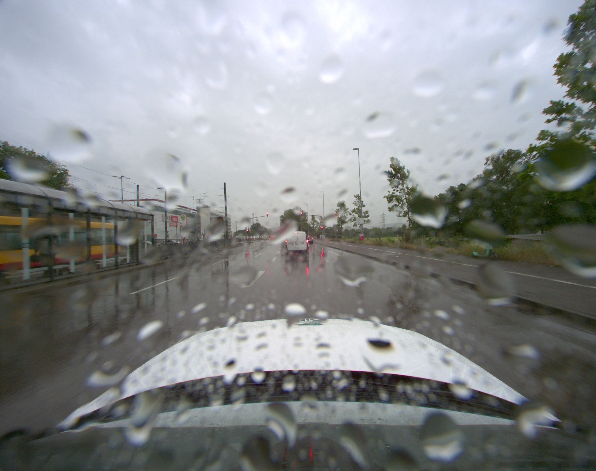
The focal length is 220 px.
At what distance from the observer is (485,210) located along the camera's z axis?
3757 centimetres

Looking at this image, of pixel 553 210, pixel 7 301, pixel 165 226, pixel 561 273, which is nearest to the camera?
pixel 7 301

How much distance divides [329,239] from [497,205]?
29.0m

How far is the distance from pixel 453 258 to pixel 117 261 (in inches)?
617

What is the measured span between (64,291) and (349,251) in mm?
16704

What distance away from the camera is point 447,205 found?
4674cm

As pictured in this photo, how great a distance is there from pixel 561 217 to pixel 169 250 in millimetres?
70273

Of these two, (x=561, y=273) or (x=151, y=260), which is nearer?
(x=561, y=273)

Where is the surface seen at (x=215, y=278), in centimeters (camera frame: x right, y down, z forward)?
(-306, 156, 792)

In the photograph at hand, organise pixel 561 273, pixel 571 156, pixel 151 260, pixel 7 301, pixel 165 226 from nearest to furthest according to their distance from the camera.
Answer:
1. pixel 7 301
2. pixel 561 273
3. pixel 571 156
4. pixel 151 260
5. pixel 165 226

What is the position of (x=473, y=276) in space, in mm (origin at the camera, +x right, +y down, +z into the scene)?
(5199, 1269, 6782)

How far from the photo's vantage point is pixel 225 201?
30.6 m

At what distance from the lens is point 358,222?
2854 centimetres

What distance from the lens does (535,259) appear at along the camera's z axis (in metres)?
8.40

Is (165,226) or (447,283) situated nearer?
(447,283)

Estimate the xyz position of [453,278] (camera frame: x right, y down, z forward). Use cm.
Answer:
(466, 136, 686)

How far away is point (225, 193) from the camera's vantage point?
30638 mm

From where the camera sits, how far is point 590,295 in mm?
4560

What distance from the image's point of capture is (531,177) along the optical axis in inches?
319

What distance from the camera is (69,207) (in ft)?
26.0

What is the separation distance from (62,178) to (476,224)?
71304mm

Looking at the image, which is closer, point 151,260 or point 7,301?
point 7,301

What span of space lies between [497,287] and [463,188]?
52.8 m
